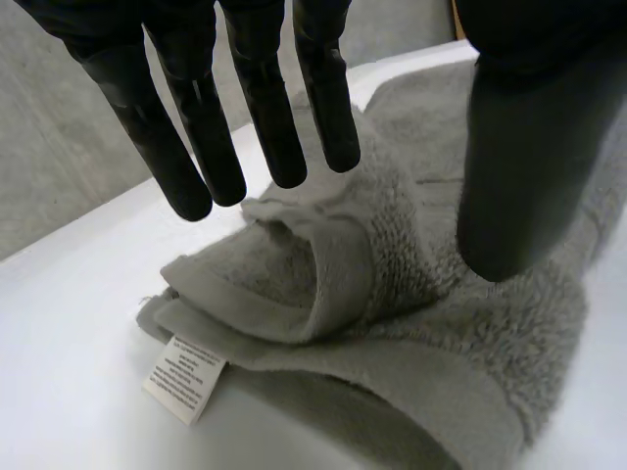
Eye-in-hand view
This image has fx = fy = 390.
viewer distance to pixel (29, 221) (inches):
20.4
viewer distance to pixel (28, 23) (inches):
19.5
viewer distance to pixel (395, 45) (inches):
41.5
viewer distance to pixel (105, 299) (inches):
12.0
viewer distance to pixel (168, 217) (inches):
16.9
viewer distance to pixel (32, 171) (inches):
20.2
